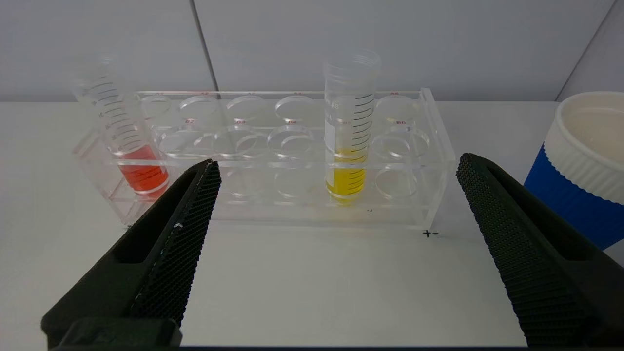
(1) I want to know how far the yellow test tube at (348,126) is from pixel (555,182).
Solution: 127 millimeters
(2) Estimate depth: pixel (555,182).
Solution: 185 millimeters
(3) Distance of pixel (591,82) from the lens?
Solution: 325 millimeters
